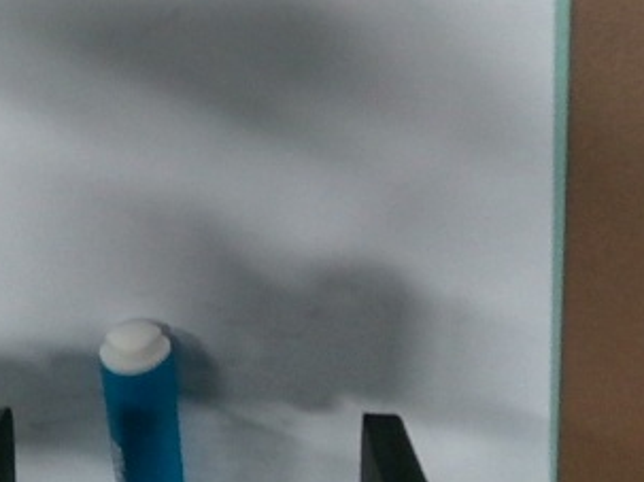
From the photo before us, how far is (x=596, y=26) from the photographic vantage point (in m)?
0.168

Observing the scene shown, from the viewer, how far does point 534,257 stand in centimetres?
18.5

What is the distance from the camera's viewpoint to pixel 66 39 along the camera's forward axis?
0.518 ft

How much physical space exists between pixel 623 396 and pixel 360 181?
0.083 meters

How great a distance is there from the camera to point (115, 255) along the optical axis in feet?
0.579

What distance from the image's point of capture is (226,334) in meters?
0.186

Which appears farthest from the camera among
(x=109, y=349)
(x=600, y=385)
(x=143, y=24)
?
(x=600, y=385)

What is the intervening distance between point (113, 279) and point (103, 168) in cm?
2.5

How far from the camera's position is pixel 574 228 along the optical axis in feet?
0.607

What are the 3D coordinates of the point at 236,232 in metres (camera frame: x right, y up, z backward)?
(-0.018, 0.002, -0.177)

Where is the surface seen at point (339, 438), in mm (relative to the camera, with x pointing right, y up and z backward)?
(3, -46, -199)

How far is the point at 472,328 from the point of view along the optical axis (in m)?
0.191

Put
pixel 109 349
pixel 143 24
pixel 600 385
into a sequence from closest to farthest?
1. pixel 143 24
2. pixel 109 349
3. pixel 600 385

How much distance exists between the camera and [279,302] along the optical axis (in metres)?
0.184

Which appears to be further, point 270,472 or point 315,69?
point 270,472

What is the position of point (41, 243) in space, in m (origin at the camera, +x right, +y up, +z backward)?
(-0.061, -0.001, -0.174)

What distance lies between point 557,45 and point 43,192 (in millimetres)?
111

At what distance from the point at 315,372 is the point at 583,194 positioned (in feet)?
0.232

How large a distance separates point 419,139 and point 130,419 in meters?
0.085

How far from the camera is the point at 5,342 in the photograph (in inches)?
7.18

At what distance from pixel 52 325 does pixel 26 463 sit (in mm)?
37

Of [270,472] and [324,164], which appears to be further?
[270,472]

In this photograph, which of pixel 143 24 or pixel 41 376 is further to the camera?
pixel 41 376
